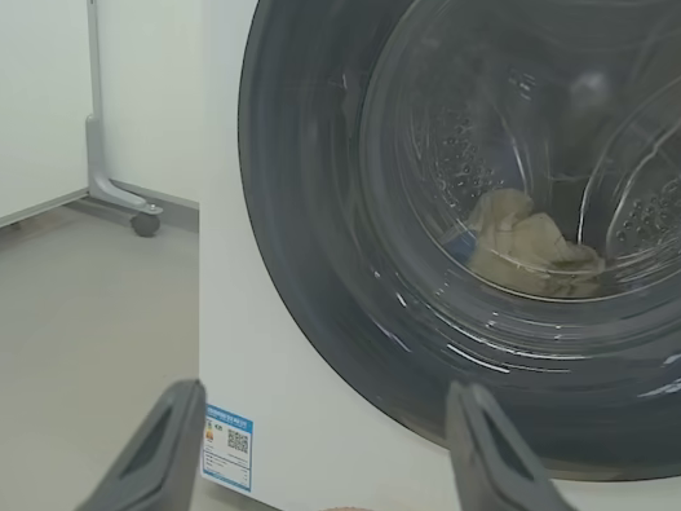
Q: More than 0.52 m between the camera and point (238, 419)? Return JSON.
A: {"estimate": true}
